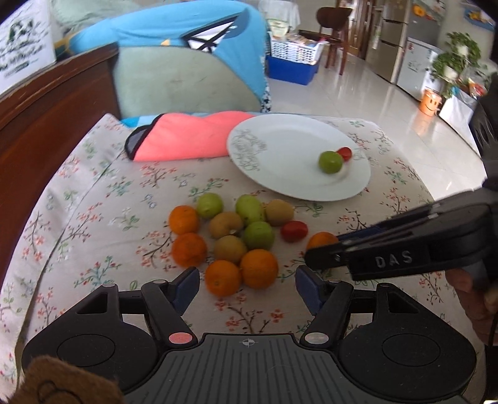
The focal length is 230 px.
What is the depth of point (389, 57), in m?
2.112
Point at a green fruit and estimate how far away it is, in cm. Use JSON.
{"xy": [331, 162], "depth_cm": 28.2}
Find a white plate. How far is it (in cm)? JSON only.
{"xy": [277, 149], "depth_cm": 32.3}
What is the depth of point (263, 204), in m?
0.237
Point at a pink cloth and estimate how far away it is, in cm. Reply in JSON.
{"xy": [179, 136], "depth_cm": 31.1}
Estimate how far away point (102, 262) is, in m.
0.198
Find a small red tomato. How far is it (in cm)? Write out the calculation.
Pixel: (294, 230)
Opposite edges: (281, 236), (306, 225)
Apparent span = √((306 − 281)² + (236 − 225)²) = 27 px
True span ≈ 2.7 cm
Depth = focal length × true span / apparent span = 230 × 2.7 / 27 = 23.0 cm
